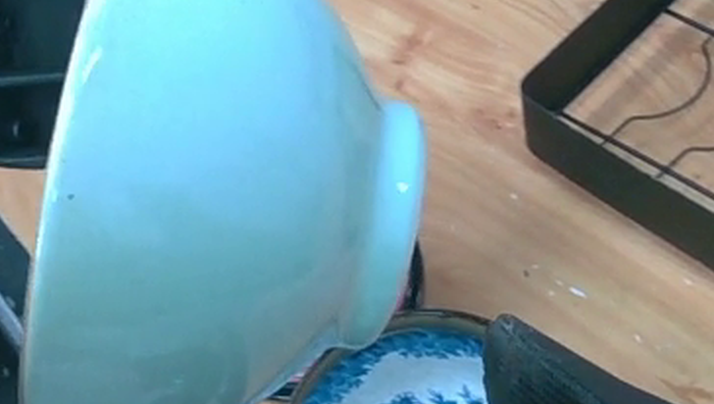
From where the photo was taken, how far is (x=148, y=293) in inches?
4.94

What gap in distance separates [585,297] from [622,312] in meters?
0.02

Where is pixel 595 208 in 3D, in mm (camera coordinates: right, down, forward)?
(131, 4, 489)

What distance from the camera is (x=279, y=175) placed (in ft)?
0.44

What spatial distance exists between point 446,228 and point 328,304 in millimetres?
359

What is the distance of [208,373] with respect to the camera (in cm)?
13.9

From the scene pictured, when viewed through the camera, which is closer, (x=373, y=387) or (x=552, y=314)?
(x=373, y=387)

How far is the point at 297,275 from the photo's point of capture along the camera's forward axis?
0.14 metres

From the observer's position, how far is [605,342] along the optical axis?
17.66 inches

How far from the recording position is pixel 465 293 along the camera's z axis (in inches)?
18.92

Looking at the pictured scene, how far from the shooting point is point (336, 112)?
14.4 cm

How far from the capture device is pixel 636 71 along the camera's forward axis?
52.9cm

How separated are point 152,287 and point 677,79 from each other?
45.7 cm

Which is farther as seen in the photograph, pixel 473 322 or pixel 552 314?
pixel 552 314

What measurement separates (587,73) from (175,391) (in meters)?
0.40

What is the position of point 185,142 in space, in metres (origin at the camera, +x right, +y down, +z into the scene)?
(-0.026, -0.009, 0.124)

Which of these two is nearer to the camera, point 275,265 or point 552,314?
point 275,265

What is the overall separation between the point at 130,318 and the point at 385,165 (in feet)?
0.18

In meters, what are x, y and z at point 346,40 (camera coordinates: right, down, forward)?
(-0.003, -0.030, 0.159)

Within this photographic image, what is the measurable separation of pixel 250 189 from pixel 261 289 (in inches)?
0.68

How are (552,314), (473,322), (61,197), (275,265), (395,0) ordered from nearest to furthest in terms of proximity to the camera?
(61,197) < (275,265) < (473,322) < (552,314) < (395,0)

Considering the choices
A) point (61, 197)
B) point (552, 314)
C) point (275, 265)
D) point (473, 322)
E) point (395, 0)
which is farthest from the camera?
point (395, 0)

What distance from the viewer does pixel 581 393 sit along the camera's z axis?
10.9 cm
